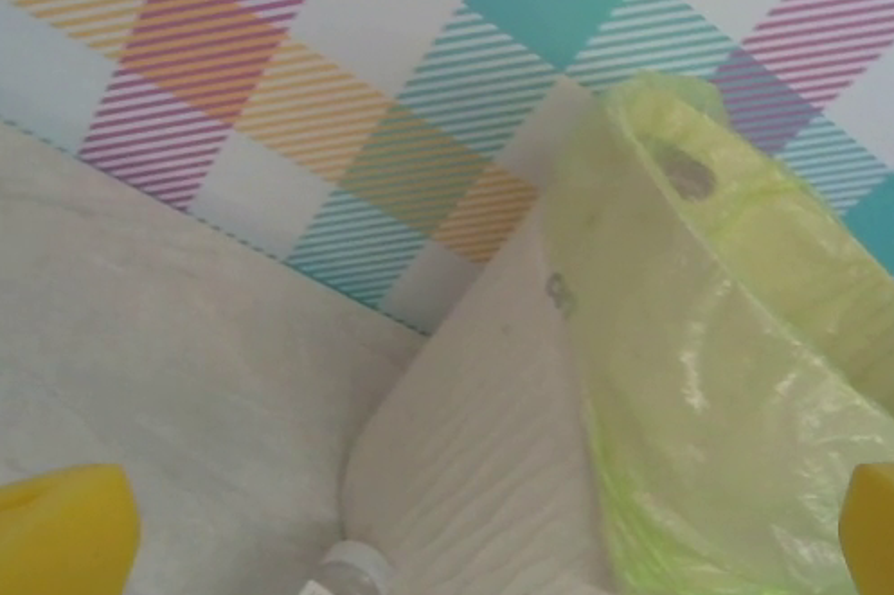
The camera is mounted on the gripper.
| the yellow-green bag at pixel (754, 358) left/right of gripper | right |
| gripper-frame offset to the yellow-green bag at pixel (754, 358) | 0.097 m right, 0.077 m down, 0.139 m forward |
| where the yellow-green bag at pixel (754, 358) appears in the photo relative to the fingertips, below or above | above |
